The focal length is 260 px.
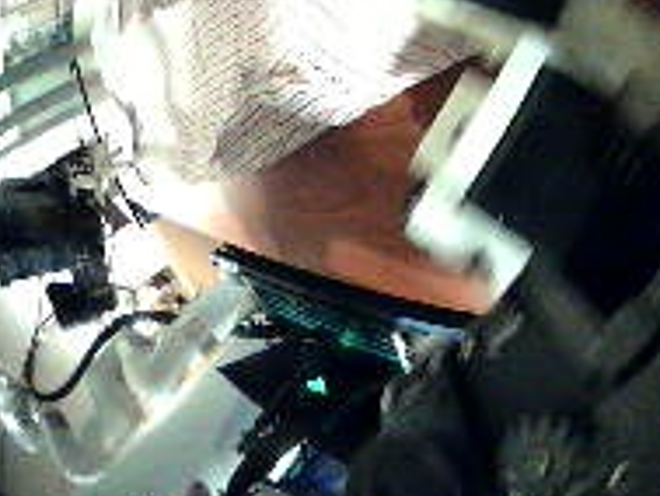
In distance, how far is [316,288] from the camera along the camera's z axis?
40.8cm

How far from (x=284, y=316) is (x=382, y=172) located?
0.486 m

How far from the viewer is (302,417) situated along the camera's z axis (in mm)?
432

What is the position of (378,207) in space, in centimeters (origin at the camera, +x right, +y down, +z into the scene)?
(2.7, -2.2, 14.6)

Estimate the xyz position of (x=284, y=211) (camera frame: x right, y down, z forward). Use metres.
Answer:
(-0.036, -0.028, 0.207)

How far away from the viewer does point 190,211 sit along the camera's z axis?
364 mm

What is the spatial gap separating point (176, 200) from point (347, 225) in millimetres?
335

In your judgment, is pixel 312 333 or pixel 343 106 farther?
pixel 312 333

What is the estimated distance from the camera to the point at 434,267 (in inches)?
5.91

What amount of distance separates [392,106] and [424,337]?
0.276 m

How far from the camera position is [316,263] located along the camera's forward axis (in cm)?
22.9

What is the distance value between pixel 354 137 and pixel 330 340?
1.442ft

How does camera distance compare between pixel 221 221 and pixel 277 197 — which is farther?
pixel 221 221

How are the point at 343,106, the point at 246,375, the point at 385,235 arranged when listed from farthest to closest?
the point at 246,375
the point at 385,235
the point at 343,106

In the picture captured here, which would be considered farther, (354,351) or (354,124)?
(354,351)

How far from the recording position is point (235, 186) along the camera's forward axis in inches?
9.10

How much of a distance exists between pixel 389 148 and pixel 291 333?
570mm

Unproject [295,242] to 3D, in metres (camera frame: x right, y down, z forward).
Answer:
(-0.030, -0.004, 0.228)

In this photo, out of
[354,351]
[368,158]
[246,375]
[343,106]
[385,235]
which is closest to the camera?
[343,106]

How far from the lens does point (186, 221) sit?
411 millimetres

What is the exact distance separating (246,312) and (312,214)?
45.9 cm

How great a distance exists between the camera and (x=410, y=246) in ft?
0.494

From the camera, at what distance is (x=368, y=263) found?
0.609 ft
